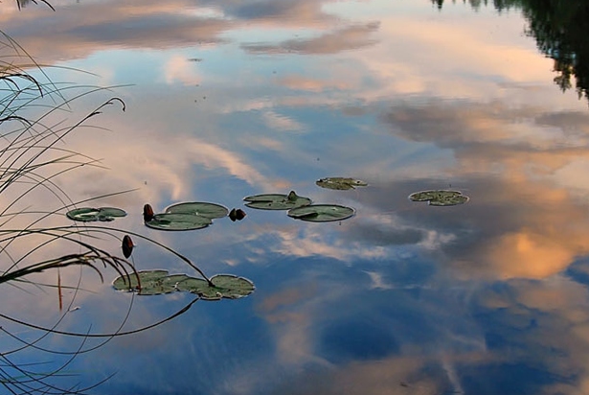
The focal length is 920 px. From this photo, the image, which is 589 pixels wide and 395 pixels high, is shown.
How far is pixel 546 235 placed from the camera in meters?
4.96

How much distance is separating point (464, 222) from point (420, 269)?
725mm

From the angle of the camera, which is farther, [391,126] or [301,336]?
[391,126]

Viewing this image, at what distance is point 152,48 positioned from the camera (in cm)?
1013

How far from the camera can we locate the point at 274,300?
13.5 feet

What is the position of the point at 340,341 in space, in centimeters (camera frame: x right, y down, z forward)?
(19, 59, 376)

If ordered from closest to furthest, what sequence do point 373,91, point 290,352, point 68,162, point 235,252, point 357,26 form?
1. point 290,352
2. point 235,252
3. point 68,162
4. point 373,91
5. point 357,26

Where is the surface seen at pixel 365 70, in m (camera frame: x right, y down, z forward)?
(0.72, -1.29, 9.28)

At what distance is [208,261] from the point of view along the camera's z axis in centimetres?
446

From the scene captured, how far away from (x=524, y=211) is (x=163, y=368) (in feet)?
8.55

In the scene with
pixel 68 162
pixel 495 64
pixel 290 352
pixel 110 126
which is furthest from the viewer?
pixel 495 64

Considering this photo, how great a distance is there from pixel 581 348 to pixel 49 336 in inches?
84.9

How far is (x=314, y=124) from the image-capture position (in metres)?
7.12

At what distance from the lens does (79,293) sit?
4107mm

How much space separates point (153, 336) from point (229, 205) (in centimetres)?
157

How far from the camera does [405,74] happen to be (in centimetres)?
914

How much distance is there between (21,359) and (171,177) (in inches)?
92.4

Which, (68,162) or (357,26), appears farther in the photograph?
(357,26)

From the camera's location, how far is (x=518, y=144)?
6.72 m

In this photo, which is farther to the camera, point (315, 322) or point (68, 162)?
point (68, 162)

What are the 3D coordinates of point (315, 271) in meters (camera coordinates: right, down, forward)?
(0.10, 0.35, 4.40)

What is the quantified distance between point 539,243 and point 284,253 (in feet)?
4.43

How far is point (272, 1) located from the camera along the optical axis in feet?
47.2
